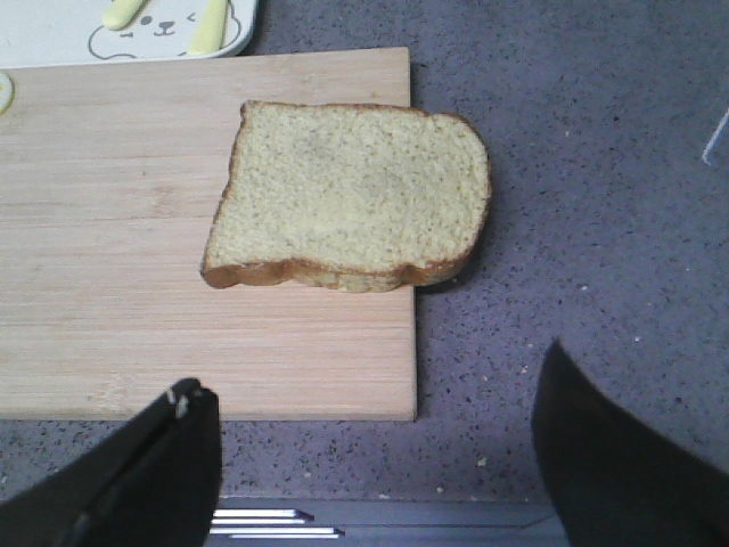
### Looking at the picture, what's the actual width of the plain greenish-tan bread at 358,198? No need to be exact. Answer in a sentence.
From the image, the width of the plain greenish-tan bread at 358,198 is estimated at 138 millimeters.

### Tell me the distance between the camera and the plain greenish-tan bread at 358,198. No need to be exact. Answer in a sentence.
The distance from the camera to the plain greenish-tan bread at 358,198 is 290 millimeters.

